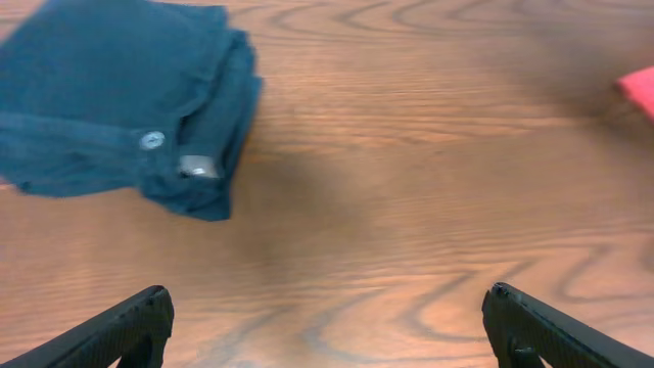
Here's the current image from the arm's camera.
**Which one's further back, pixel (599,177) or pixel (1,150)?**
Pixel (599,177)

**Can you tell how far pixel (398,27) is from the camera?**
551 millimetres

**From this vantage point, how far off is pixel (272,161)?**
428 millimetres

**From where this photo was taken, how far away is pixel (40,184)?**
359 millimetres

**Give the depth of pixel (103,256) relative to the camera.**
360 millimetres

